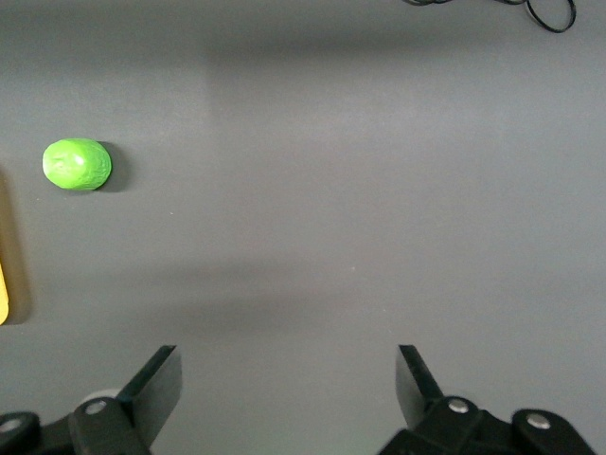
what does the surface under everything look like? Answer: a plain, smooth grey surface
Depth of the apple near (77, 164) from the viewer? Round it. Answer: 19 inches.
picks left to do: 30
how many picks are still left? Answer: 30 picks
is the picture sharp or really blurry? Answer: fairly sharp
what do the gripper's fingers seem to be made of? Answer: they look like black plastic or metal, held with metal screws.
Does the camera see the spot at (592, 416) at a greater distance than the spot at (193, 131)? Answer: Yes.
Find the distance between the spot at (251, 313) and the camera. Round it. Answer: 23 inches.
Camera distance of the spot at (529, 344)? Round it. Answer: 24 inches.
